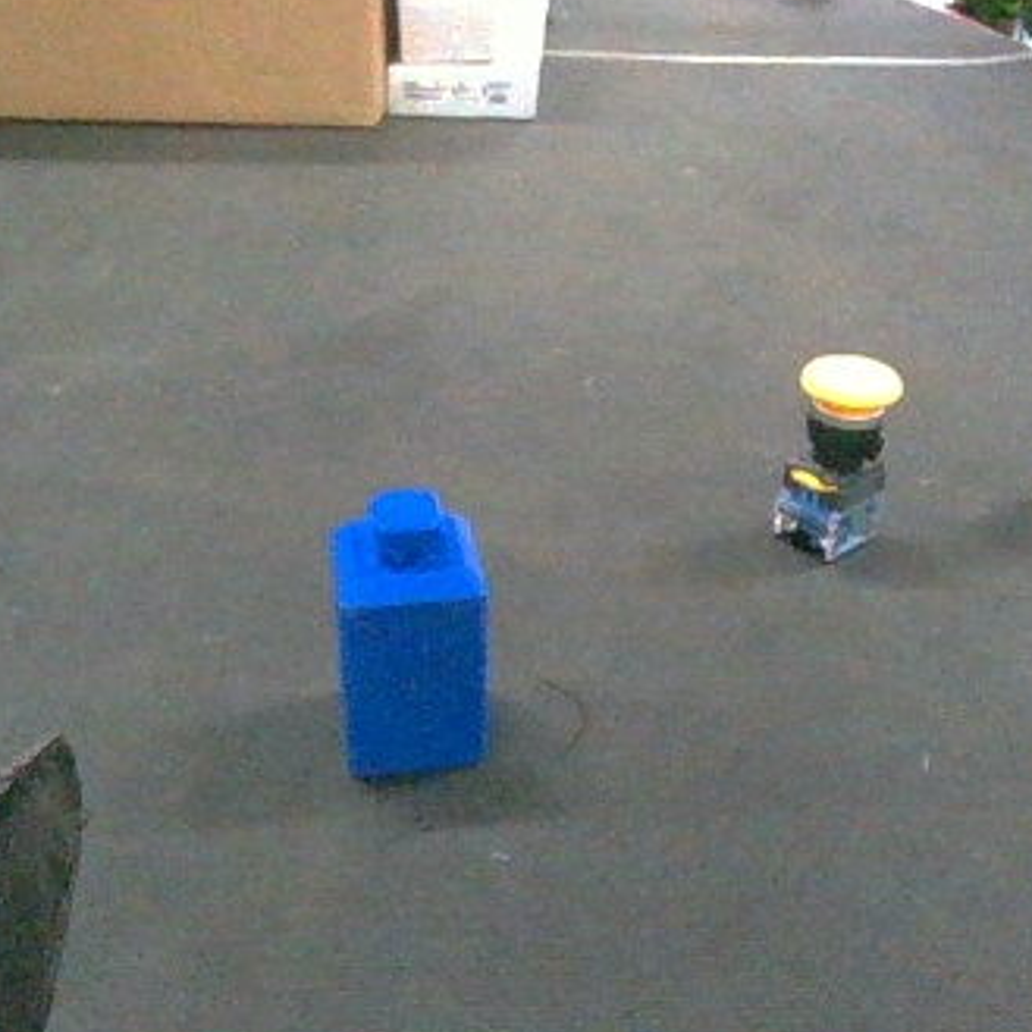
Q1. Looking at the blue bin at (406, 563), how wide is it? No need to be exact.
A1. ~0.04 meters

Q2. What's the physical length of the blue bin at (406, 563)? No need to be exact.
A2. ~0.09 meters

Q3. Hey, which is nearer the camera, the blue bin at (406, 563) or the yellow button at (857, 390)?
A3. the blue bin

